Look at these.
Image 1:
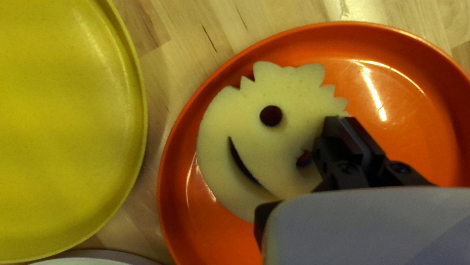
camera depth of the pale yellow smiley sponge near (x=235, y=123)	16.3 cm
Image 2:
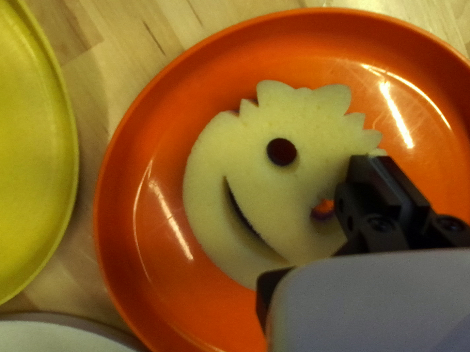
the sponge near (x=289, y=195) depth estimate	16.1 cm
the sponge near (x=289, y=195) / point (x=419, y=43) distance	10.3 cm
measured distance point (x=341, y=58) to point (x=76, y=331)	24.5 cm
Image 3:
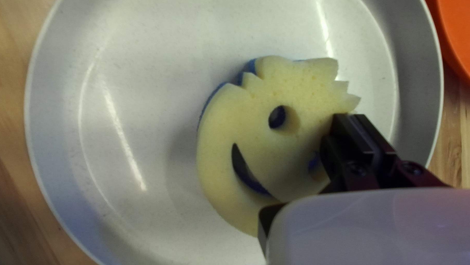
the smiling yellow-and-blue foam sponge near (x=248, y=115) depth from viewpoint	14.4 cm
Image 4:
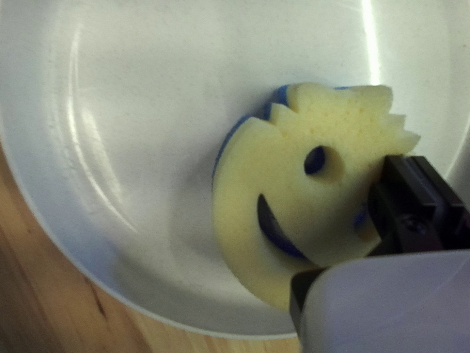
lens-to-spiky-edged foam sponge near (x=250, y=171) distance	14.3 cm
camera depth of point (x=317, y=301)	7.1 cm
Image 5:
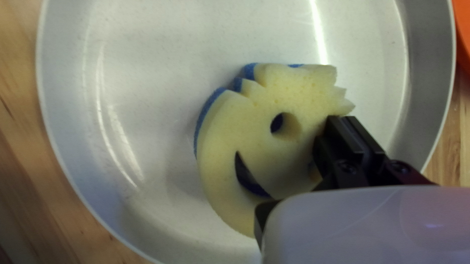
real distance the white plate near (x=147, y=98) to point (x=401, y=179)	13.7 cm
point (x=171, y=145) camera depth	16.8 cm
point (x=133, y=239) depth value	16.9 cm
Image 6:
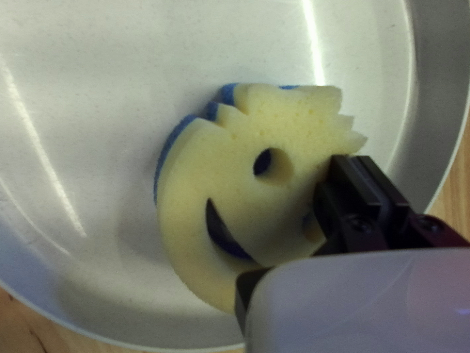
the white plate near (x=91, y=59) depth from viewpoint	14.8 cm
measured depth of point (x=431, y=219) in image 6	11.9 cm
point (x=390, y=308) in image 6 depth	6.9 cm
